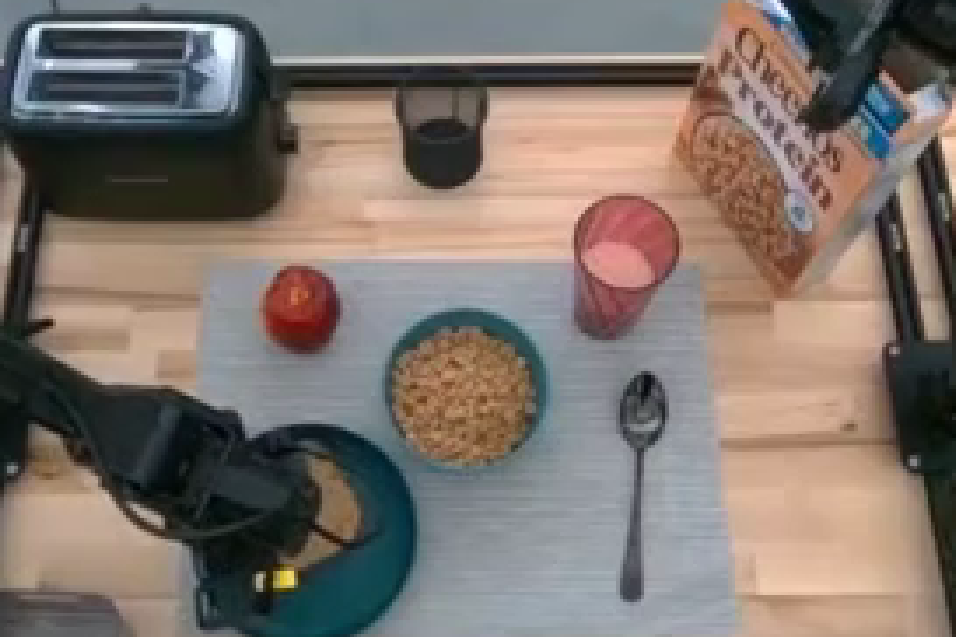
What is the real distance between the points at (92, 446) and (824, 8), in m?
0.528
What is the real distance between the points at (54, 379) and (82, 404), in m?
0.026
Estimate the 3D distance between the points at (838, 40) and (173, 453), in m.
0.502
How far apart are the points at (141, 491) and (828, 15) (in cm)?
53.2
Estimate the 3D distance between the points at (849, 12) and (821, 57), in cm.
3.1
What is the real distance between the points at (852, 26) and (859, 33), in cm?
0.8
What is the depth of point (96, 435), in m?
0.739
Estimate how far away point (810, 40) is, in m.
0.638
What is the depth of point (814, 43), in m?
0.638
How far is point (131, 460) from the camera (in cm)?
75.0
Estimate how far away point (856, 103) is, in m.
0.584
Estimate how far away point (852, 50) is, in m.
0.587
